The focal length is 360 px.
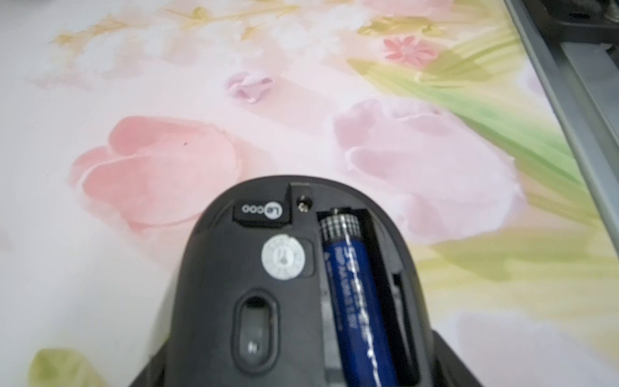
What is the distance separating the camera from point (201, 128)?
0.15 m

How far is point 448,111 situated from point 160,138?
0.13 meters

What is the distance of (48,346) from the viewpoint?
10.5cm

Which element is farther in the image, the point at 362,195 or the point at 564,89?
the point at 564,89

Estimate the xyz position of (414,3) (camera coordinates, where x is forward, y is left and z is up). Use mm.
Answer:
(222, -67, 115)

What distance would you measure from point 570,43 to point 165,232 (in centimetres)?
22.4

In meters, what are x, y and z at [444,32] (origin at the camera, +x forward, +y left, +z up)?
(0.202, -0.078, 0.088)

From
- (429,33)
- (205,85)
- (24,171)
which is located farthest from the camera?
(429,33)

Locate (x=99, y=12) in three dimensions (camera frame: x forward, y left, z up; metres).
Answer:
(0.209, 0.129, 0.105)

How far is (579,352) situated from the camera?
108 millimetres

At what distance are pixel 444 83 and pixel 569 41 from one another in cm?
8.5

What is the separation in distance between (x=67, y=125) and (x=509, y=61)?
21.7 centimetres

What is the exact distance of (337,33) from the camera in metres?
0.20

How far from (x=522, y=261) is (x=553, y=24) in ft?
0.47

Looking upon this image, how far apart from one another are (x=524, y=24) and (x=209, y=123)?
190mm

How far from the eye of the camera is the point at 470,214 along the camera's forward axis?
0.13 meters

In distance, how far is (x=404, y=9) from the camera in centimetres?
21.7

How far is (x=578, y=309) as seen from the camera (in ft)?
0.38

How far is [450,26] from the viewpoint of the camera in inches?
8.13

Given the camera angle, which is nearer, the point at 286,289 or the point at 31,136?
the point at 286,289

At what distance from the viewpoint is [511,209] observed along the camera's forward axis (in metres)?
0.14

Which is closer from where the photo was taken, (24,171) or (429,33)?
(24,171)

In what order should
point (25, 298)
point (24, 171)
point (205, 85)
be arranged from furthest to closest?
point (205, 85)
point (24, 171)
point (25, 298)
